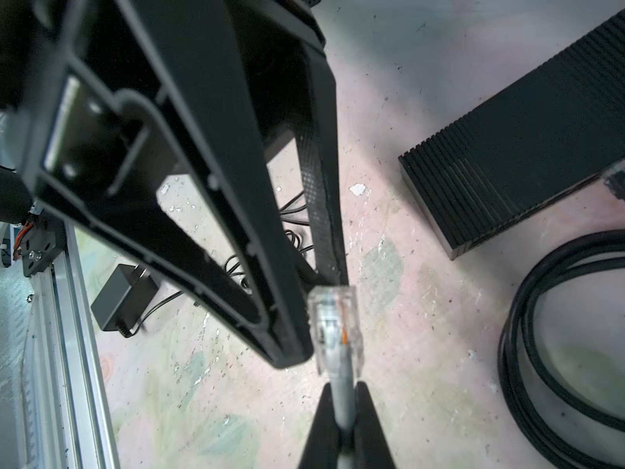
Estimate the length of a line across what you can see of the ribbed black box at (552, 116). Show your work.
Physical span: about 6.9 cm
Edges: (527, 73), (591, 181)
Span in the image = sqrt((591 - 527)^2 + (181 - 73)^2) = 126 px
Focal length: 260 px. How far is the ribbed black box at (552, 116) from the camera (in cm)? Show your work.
Depth = focal length * physical span / span in the image = 260 * 6.9 / 126 = 14.2 cm
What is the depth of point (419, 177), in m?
0.16
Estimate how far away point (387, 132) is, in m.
0.21
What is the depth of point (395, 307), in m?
0.18
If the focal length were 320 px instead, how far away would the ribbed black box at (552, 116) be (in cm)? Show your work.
Depth = focal length * physical span / span in the image = 320 * 6.9 / 126 = 17.5 cm
